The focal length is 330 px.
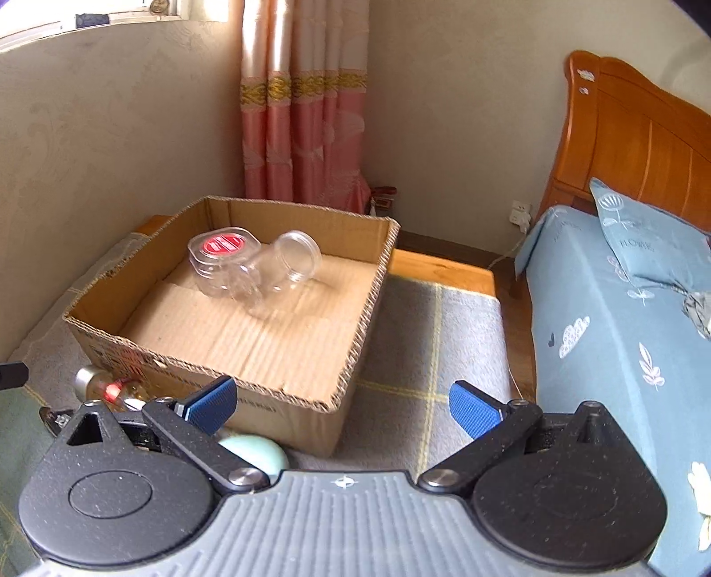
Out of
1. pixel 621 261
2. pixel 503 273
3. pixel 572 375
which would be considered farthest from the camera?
pixel 503 273

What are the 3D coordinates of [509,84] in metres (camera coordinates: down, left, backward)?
(-0.805, -0.596, -0.901)

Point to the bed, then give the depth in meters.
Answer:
(613, 320), 0.530 meters

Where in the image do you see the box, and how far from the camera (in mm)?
(356, 355), 213 mm

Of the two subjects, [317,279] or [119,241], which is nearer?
[317,279]

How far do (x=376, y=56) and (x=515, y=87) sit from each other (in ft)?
1.740

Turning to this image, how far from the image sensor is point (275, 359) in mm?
280

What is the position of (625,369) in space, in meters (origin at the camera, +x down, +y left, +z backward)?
(0.119, -0.514, -0.439)

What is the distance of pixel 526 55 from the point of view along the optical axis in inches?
31.58

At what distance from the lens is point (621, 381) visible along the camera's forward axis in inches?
17.14

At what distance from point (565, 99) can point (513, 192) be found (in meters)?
0.465

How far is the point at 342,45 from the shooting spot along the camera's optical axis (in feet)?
2.302

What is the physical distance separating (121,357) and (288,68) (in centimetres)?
60.9

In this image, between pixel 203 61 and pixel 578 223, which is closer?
pixel 203 61

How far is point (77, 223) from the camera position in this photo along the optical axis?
35.1 centimetres

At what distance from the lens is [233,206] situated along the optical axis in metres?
0.392

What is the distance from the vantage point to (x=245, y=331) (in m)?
0.300

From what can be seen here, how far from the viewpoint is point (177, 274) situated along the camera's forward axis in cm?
35.7

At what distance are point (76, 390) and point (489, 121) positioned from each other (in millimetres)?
1356
